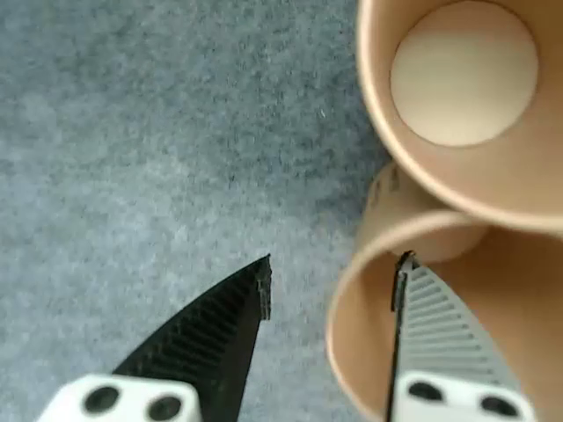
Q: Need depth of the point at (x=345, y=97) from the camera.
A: The point at (x=345, y=97) sits 16.4 cm from the camera.
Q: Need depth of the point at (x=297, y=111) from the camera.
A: The point at (x=297, y=111) sits 16.7 cm from the camera.
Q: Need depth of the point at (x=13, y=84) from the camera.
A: The point at (x=13, y=84) sits 16.4 cm from the camera.
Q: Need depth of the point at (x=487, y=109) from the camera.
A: The point at (x=487, y=109) sits 16.2 cm from the camera.
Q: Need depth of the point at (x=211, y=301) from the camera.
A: The point at (x=211, y=301) sits 11.1 cm from the camera.
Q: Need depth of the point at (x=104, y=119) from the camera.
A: The point at (x=104, y=119) sits 16.9 cm from the camera.
